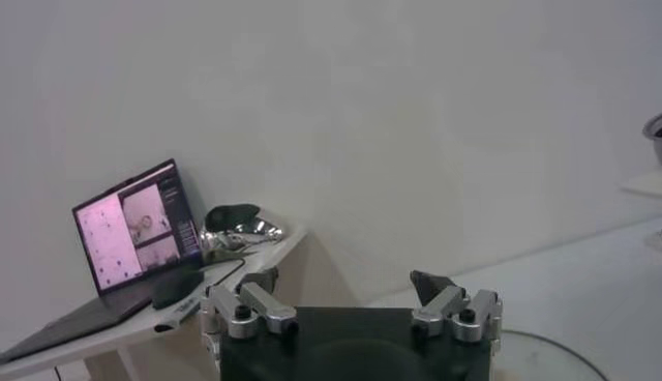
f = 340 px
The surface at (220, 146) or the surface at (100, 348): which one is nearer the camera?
The surface at (100, 348).
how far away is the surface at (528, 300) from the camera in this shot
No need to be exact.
523 mm.
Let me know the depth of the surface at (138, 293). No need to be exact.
716 mm.
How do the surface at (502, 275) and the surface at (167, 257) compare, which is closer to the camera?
The surface at (502, 275).
